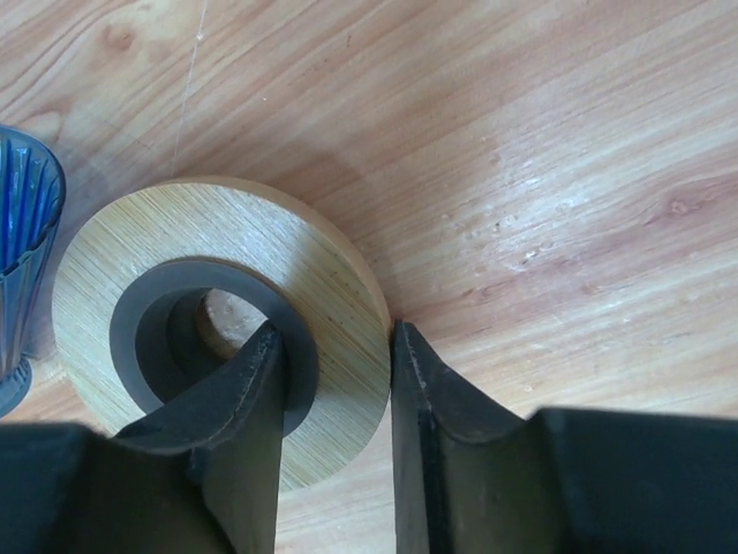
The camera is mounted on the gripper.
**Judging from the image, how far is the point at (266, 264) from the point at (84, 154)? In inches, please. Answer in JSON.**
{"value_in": 2.9}

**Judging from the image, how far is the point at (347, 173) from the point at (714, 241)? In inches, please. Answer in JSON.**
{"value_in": 3.9}

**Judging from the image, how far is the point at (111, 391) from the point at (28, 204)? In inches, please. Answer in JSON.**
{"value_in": 2.5}

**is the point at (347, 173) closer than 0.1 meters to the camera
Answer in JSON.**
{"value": false}

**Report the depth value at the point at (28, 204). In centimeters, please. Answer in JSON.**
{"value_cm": 14.7}

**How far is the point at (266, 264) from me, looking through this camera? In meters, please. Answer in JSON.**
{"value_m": 0.128}

